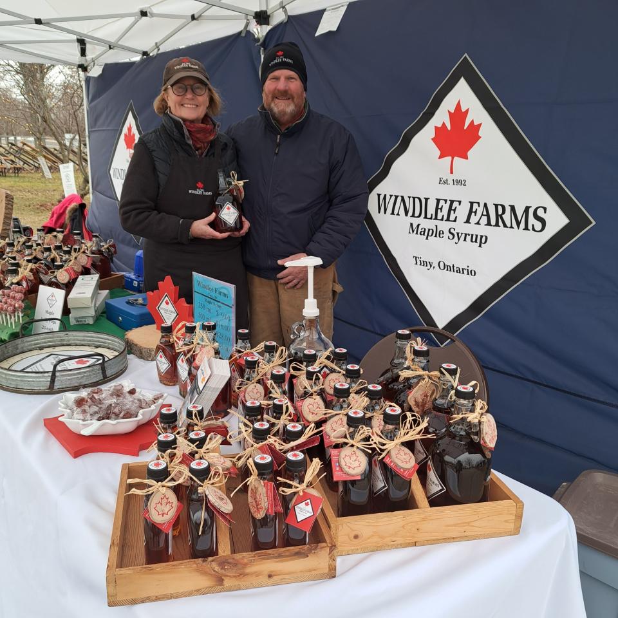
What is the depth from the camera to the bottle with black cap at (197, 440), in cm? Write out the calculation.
Edges: (187, 439), (206, 439)
Physical size parallel to the image plane ≈ 3.1 cm
Apparent size = 206 - 187 = 19 px
Focal length ≈ 520 px
Distance from the camera = focal length * physical size / apparent size = 520 * 3.1 / 19 = 84.8 cm
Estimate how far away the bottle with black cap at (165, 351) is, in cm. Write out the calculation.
Edges: (164, 324), (167, 386)
Physical size parallel to the image plane ≈ 16.5 cm
Apparent size = sqrt((167 - 164)^2 + (386 - 324)^2) = 62 px
Distance from the camera = focal length * physical size / apparent size = 520 * 16.5 / 62 = 138.4 cm
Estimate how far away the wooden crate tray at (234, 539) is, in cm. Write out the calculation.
Edges: (105, 568), (332, 539)
Physical size parallel to the image plane ≈ 33.2 cm
Apparent size = sqrt((332 - 105)^2 + (568 - 539)^2) = 229 px
Distance from the camera = focal length * physical size / apparent size = 520 * 33.2 / 229 = 75.4 cm
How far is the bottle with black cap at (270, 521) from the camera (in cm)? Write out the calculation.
Edges: (268, 454), (265, 550)
Physical size parallel to the image plane ≈ 14.5 cm
Apparent size = sqrt((268 - 265)^2 + (550 - 454)^2) = 96 px
Distance from the camera = focal length * physical size / apparent size = 520 * 14.5 / 96 = 78.5 cm
